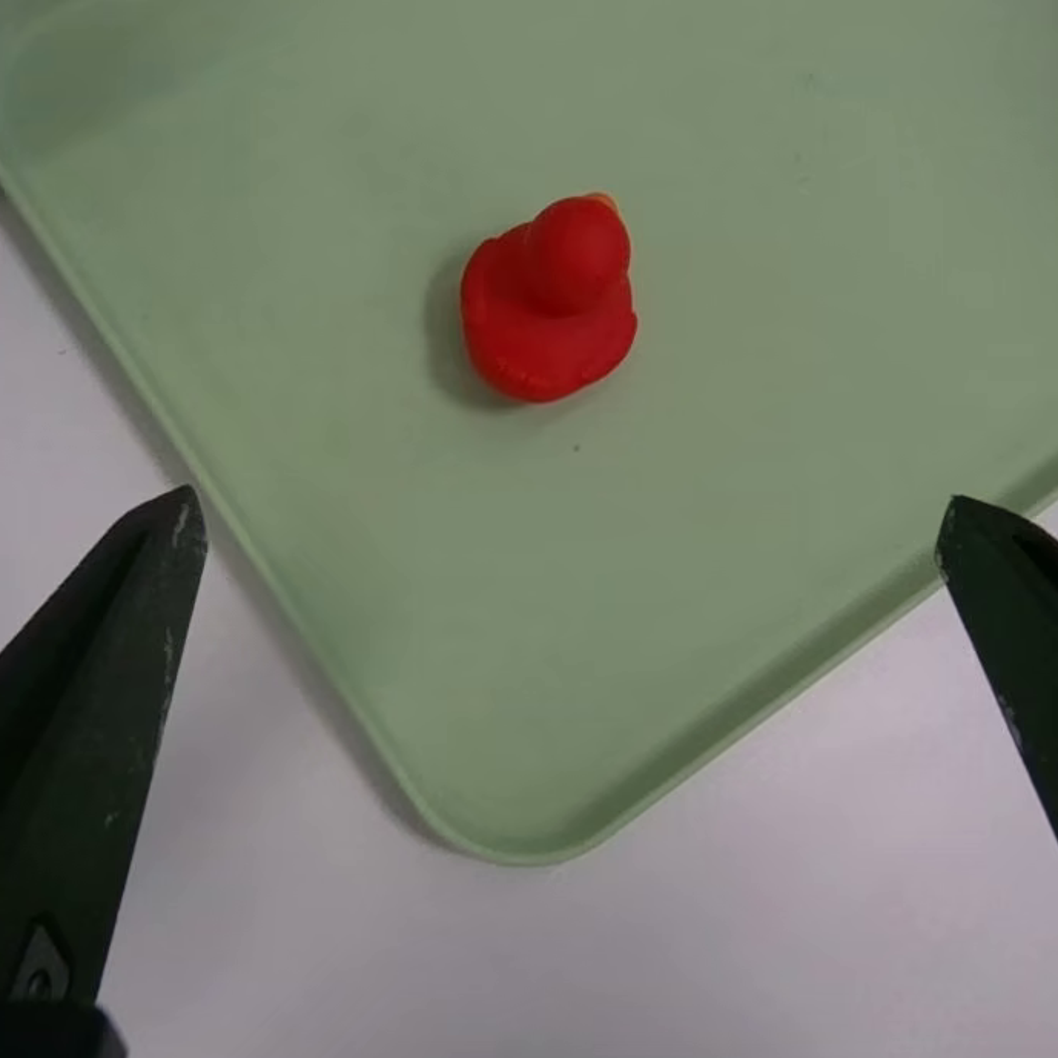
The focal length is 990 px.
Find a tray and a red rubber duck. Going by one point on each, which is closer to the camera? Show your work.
Tray: pixel (997, 204), depth: about 29.6 cm
Red rubber duck: pixel (547, 286), depth: about 23.9 cm
Compare the depths: 23.9 < 29.6
Answer: red rubber duck
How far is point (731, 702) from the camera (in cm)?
26.6
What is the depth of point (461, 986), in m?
0.250
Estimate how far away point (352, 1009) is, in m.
0.245
